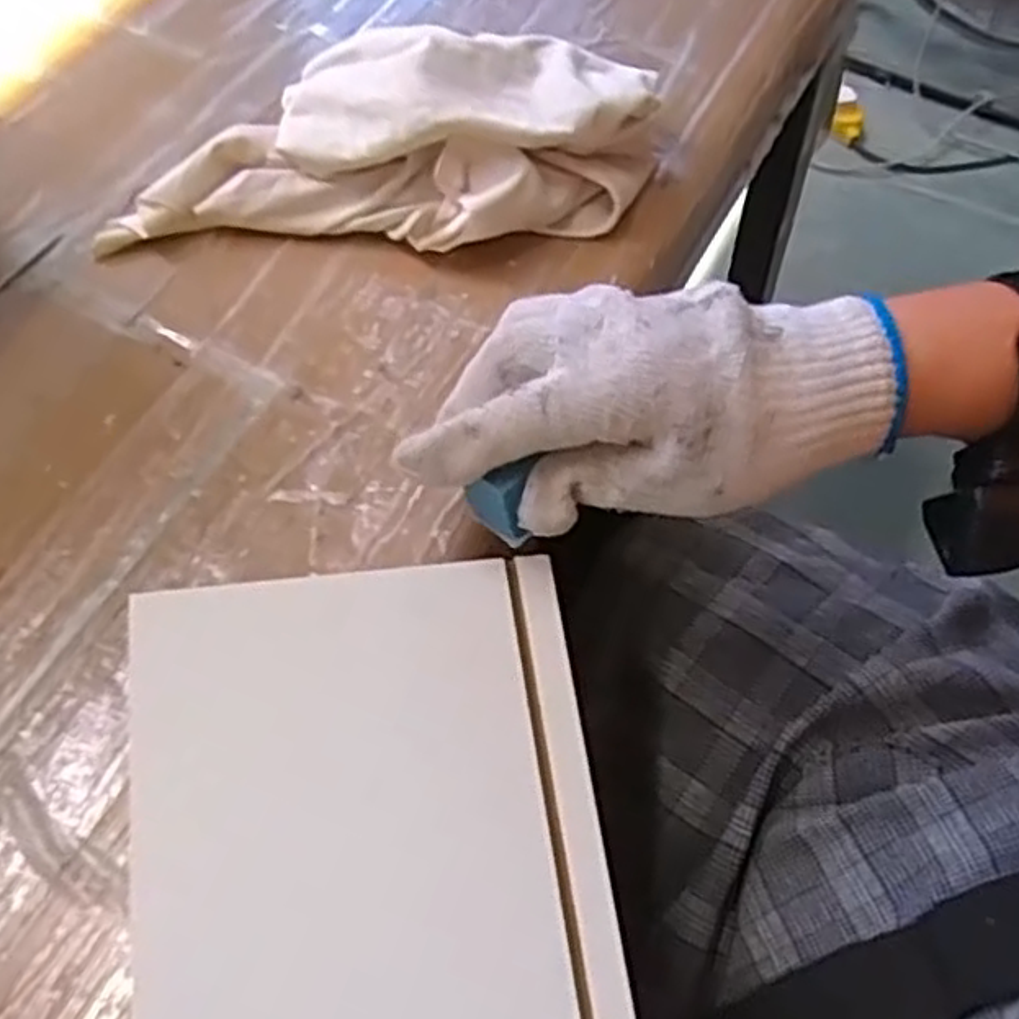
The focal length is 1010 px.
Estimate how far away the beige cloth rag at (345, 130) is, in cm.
45.3
